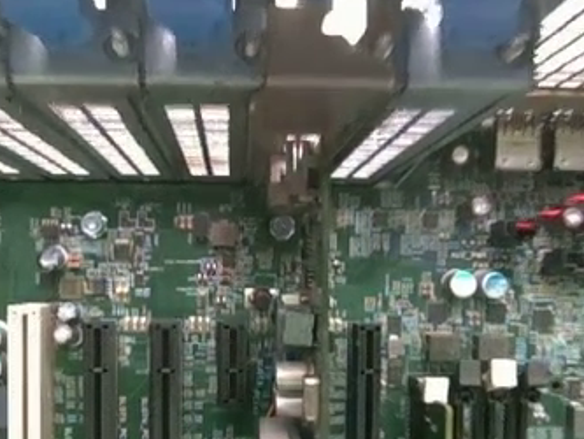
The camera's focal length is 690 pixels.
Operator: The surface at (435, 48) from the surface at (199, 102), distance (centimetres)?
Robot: The distance is about 4.0 cm.
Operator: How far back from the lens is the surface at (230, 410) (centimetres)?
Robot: About 21.0 cm from the camera.
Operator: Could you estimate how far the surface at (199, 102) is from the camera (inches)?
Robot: Around 4.8 in.
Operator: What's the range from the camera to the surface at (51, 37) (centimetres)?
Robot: About 10.3 cm from the camera.
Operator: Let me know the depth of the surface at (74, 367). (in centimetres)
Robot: About 20.6 cm from the camera.
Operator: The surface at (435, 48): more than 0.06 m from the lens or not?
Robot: Yes.
